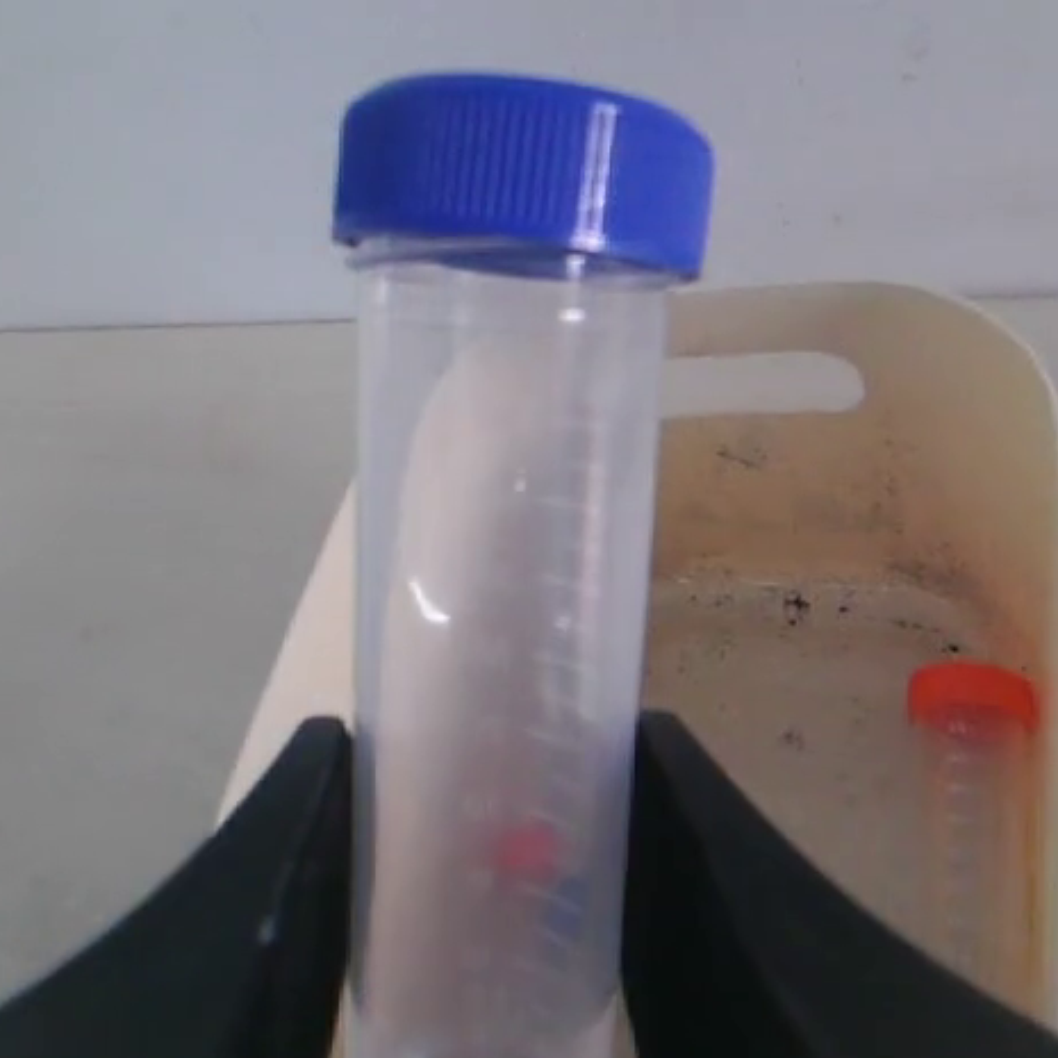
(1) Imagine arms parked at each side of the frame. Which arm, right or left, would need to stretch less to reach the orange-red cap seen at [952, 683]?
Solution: right
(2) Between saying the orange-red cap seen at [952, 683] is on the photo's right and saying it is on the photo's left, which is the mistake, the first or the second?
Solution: the second
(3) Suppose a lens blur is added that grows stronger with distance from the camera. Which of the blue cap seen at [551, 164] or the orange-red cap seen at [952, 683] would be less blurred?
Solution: the blue cap
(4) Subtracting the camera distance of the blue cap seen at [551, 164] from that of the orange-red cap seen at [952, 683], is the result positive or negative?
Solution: positive
